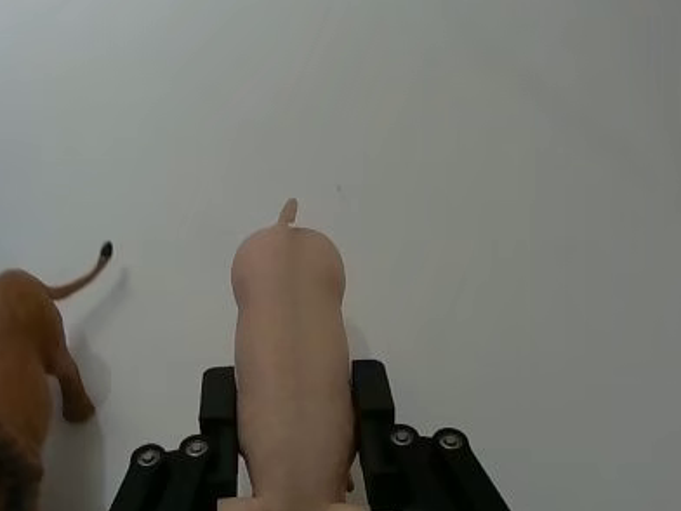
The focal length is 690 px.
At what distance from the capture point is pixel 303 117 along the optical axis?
287mm

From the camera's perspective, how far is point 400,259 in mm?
243

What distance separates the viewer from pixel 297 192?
0.262 metres

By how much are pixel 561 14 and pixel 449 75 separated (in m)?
0.072

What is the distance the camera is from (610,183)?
0.866 feet

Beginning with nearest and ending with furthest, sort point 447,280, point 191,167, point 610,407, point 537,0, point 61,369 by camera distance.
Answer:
point 61,369
point 610,407
point 447,280
point 191,167
point 537,0

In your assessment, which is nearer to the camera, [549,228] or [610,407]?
[610,407]

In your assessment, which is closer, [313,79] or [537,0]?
[313,79]

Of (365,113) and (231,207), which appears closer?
(231,207)

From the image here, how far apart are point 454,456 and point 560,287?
10.8 cm

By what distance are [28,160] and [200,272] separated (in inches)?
3.85

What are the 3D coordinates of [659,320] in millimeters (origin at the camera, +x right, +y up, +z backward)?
(101, -20, -229)

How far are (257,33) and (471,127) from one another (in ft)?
0.375

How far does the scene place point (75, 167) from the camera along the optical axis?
269mm

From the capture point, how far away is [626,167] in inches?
10.59

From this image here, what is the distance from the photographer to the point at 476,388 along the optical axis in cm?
21.4

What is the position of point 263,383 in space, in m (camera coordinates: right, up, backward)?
(-0.017, -0.028, -0.154)

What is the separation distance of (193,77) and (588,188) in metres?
0.173

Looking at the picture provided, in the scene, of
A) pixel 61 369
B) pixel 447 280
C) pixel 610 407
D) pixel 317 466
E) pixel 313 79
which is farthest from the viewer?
pixel 313 79

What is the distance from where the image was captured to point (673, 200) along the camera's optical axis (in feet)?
0.851

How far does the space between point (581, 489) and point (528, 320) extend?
5.4 cm

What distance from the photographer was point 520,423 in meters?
0.208

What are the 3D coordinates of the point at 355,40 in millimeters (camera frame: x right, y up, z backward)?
(7, 101, -318)
